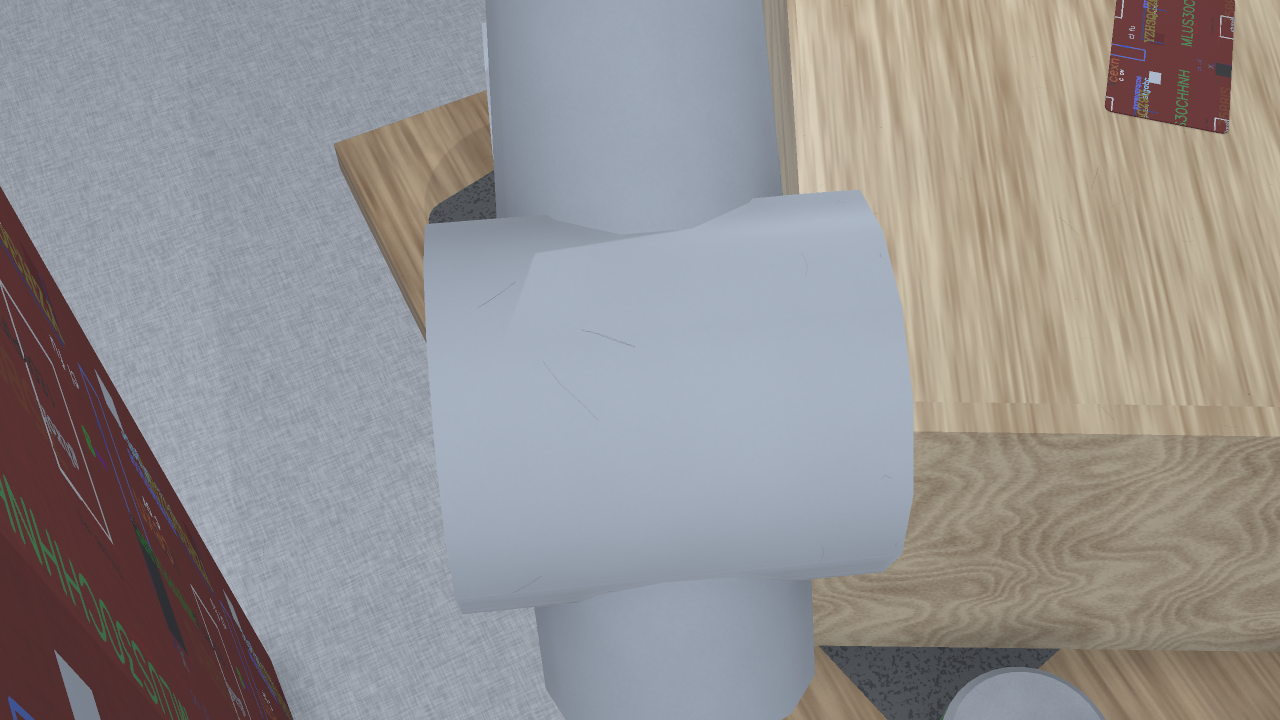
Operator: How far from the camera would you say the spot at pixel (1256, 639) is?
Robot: 73.6 cm.
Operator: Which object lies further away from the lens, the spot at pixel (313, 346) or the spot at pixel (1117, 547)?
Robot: The spot at pixel (313, 346).
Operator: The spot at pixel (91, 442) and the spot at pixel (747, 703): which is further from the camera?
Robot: The spot at pixel (91, 442).
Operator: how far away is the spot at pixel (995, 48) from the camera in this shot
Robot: 66.1 cm.
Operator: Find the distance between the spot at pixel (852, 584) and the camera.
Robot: 68.0 cm.
